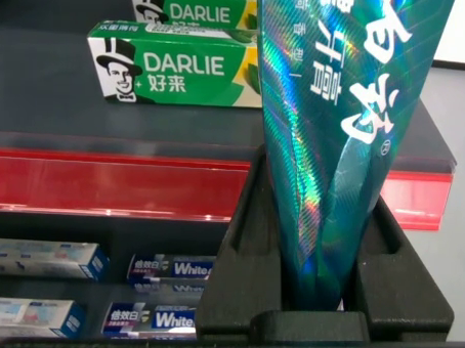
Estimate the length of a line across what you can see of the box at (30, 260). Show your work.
True size ≈ 5.9 cm
Endpoints: (30, 275), (32, 241)
Size in pixels = √((32 - 30)² + (275 - 241)²) = 34 px
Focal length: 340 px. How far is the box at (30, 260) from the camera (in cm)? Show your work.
Depth = focal length × true size / size in pixels = 340 × 5.9 / 34 = 59.0 cm
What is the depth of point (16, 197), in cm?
21.7
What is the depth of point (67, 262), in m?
0.56
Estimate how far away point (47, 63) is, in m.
0.28
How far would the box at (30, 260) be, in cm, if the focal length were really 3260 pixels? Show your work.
Depth = focal length × true size / size in pixels = 3260 × 5.9 / 34 = 565.7 cm
